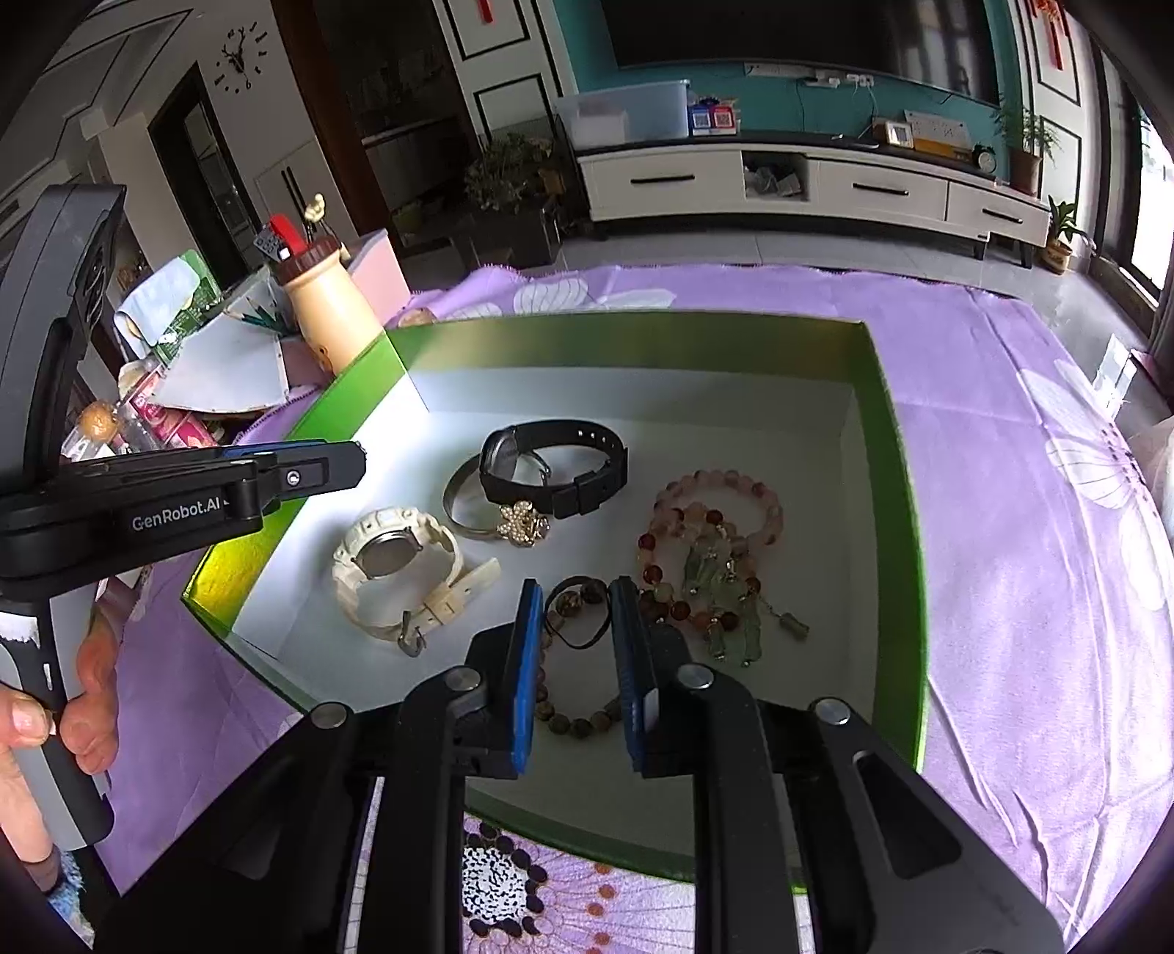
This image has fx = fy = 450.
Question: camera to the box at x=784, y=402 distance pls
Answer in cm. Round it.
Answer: 21

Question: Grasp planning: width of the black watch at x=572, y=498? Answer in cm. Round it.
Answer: 7

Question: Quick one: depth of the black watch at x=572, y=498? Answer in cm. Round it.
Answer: 21

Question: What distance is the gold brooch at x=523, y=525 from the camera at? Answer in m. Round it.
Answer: 0.21

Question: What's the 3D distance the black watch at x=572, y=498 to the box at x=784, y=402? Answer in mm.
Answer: 116

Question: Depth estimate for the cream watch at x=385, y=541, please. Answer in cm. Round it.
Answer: 20

